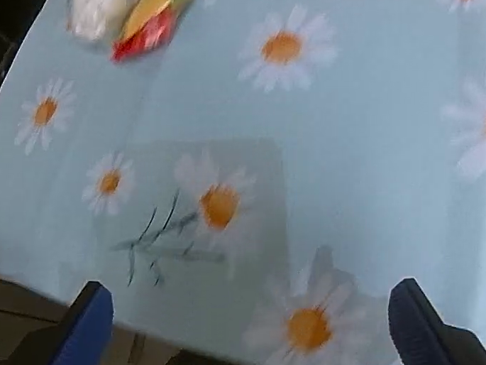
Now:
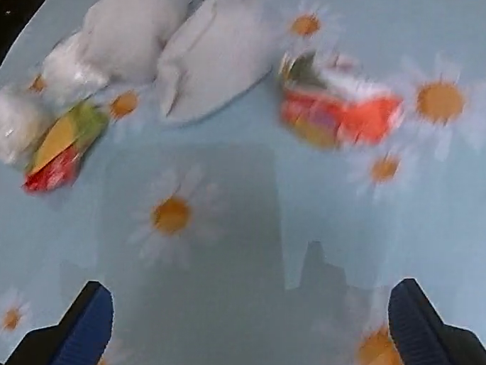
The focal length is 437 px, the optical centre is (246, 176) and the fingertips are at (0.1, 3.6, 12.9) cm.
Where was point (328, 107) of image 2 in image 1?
out of view
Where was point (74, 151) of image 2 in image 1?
[169, 13]
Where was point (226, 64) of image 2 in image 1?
out of view
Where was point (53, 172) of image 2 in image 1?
[149, 33]
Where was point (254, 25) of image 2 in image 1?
out of view
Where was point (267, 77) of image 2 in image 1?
out of view
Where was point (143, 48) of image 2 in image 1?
out of view
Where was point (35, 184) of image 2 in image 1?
[127, 51]
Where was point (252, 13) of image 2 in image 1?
out of view
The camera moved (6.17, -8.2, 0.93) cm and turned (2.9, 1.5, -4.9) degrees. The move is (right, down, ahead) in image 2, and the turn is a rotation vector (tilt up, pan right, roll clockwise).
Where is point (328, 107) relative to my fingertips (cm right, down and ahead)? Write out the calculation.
In image 1: out of view, so can't triangulate
Estimated depth ≈ 20.5 cm
Right of the camera = (x - centre x) × depth / focal length = (328 - 246) × 20.5 / 437 = 3.8 cm
Down from the camera = (y - centre y) × depth / focal length = (107 - 176) × 20.5 / 437 = -3.2 cm
Offset = (right, down, depth) - fingertips = (3.8, -3.2, 20.5) - (0.1, 3.6, 12.9) = (3.7, -6.8, 7.6) cm
Between the fingers? no
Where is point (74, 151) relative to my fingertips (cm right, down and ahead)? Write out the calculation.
In image 1: (169, 13)
Lens distortion: too large to triangulate
Estimated depth ≈ 26.3 cm
Right of the camera ≈ -11.0 cm
Down from the camera ≈ -1.6 cm
Offset = (right, down, depth) - fingertips = (-11.0, -1.6, 26.3) - (0.1, 3.6, 12.9) = (-11.1, -5.2, 13.4) cm
Between the fingers? no
